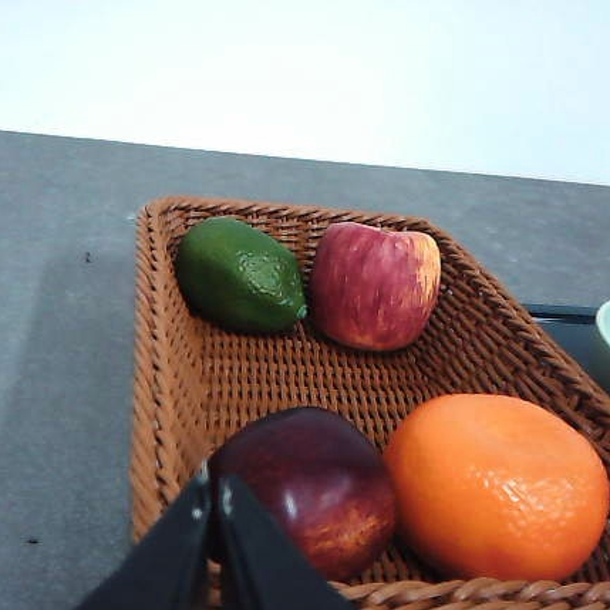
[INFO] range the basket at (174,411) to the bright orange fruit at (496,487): 11 cm
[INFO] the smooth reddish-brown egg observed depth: 20 cm
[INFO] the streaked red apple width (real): 7 cm
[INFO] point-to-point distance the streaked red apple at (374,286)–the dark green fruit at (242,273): 7 cm
